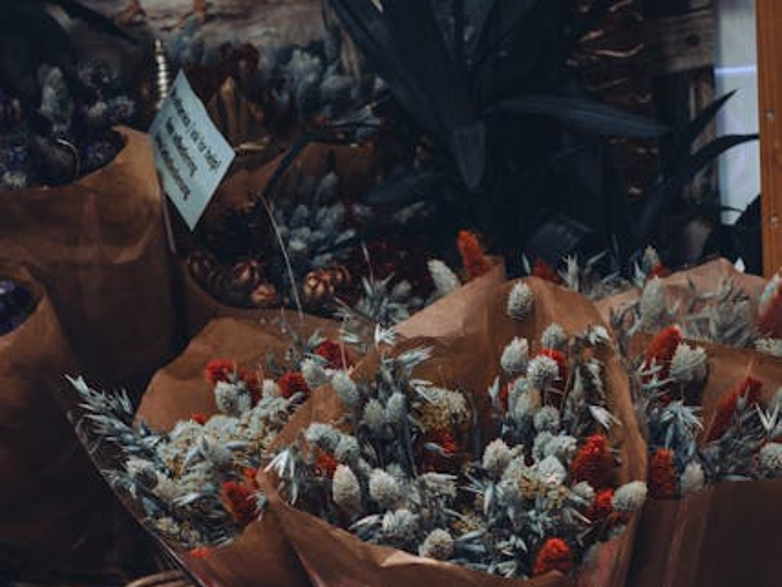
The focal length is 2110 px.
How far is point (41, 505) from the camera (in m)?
1.726
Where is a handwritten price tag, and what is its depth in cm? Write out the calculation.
Position in the image: (189, 150)
Edge pixels: (179, 72), (194, 225)
Size in the image = √((194 - 179)² + (225 - 72)²) = 154 px
Actual size ≈ 13.1 cm
Distance = focal length · actual size / size in the image = 2110 · 13.1 / 154 = 179.5 cm
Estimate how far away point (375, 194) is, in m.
1.898
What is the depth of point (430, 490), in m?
1.422
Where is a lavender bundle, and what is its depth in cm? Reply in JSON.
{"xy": [10, 138], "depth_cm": 180.9}
